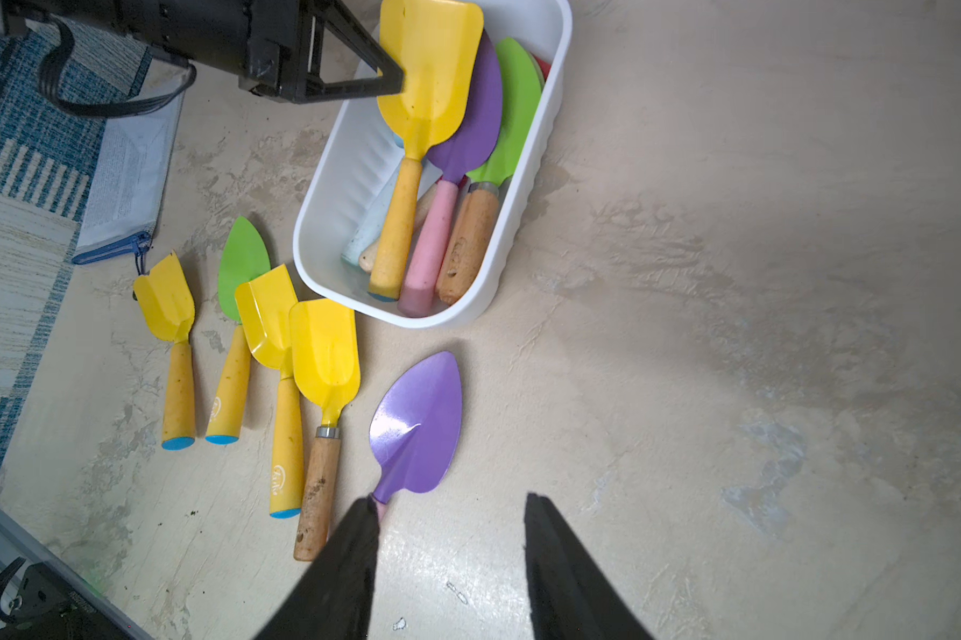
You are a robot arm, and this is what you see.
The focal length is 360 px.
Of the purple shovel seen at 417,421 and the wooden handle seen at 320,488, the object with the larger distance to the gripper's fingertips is the wooden handle.
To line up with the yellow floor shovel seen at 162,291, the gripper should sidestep left.
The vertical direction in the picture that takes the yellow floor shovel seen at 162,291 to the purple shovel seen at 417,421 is down.
